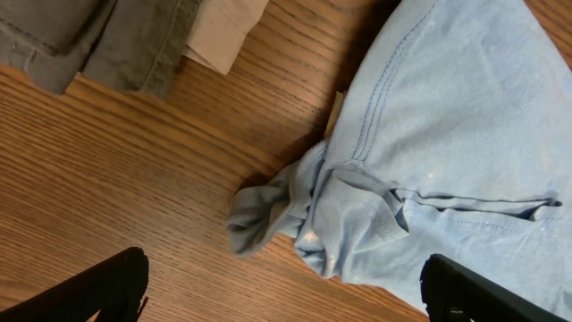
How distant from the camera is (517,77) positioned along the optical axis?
17.3 centimetres

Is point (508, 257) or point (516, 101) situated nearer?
point (516, 101)

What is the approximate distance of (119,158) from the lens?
184 millimetres

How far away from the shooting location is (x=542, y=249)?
211 millimetres

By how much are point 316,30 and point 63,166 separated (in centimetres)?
18.0

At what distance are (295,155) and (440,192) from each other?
0.10 meters

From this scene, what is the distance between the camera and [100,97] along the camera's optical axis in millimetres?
173

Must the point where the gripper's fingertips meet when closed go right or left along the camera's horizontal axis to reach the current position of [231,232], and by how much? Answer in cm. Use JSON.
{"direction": "left", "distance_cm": 3.6}

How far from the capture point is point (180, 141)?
7.23 inches

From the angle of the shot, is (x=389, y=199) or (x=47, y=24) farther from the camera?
(x=389, y=199)

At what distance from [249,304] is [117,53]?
18.8 centimetres

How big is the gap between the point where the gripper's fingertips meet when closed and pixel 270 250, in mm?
118

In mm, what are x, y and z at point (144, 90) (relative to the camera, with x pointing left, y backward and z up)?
(68, -138, 34)

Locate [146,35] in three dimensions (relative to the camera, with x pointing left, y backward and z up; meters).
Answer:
(0.061, -0.125, 0.055)

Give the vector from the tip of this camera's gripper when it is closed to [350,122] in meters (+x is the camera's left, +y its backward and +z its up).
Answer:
(-0.038, -0.073, 0.057)

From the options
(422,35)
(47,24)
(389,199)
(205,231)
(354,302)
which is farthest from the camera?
(354,302)

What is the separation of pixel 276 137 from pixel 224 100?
0.04m

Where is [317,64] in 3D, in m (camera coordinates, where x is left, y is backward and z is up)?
(-0.019, -0.177, 0.059)

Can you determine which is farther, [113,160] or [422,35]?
[113,160]

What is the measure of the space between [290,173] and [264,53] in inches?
2.94

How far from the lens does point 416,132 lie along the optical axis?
0.579 ft

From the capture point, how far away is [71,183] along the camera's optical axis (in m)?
0.19

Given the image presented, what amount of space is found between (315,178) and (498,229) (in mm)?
137

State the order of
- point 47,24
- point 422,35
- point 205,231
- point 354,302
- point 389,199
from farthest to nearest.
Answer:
point 354,302 → point 205,231 → point 389,199 → point 422,35 → point 47,24

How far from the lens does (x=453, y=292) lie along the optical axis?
0.257ft

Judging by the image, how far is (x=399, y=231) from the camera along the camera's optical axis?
0.588ft

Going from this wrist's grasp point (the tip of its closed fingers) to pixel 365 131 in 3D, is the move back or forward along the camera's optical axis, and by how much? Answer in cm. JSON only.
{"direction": "forward", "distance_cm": 7.5}
